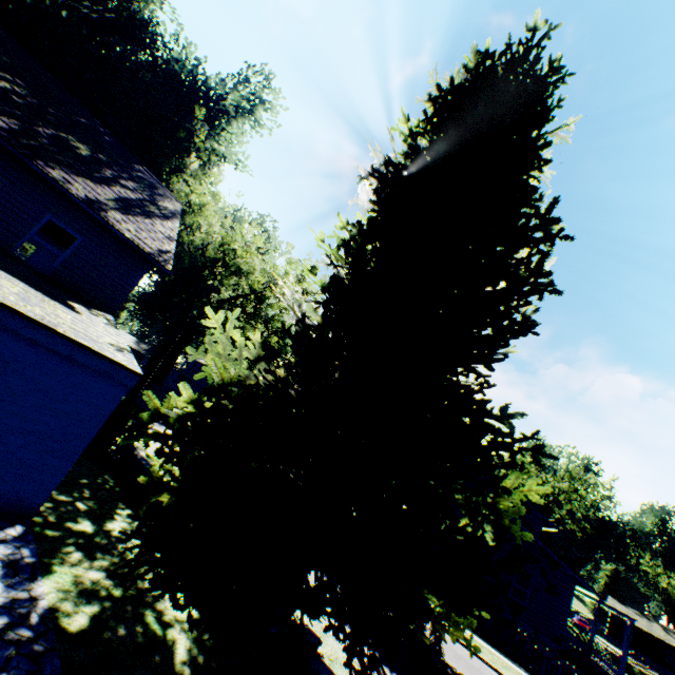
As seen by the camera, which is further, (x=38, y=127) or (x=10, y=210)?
(x=38, y=127)

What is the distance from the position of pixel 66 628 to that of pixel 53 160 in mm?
12107

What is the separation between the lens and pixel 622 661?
71.5 ft

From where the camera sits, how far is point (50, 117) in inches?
459

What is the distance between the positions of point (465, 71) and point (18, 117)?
1272 centimetres

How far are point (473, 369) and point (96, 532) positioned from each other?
29.6 ft

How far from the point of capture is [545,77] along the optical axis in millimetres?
8039

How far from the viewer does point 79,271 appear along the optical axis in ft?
35.8

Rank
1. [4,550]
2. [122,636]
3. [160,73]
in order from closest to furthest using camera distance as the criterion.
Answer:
[122,636] → [4,550] → [160,73]

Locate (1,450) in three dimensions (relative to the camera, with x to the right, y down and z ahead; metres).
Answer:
(-6.45, 2.18, 6.48)

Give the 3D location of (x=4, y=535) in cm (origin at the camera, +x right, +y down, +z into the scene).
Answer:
(-598, 355, 606)

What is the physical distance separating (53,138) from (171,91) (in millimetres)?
17728

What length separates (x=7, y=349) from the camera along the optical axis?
20.8 feet

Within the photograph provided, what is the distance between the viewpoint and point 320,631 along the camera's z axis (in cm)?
855

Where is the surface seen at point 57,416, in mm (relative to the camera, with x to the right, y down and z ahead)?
(-5827, 1635, 7023)

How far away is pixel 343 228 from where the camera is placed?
8008 mm

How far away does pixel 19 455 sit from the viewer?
6680mm

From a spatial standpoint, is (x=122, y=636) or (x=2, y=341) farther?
(x=2, y=341)

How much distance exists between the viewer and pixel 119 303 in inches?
467

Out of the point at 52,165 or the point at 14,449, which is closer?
the point at 14,449

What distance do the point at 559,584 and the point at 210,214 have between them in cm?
3133

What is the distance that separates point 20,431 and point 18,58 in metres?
14.1

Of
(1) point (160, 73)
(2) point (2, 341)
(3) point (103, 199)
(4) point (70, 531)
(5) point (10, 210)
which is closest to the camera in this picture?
(2) point (2, 341)
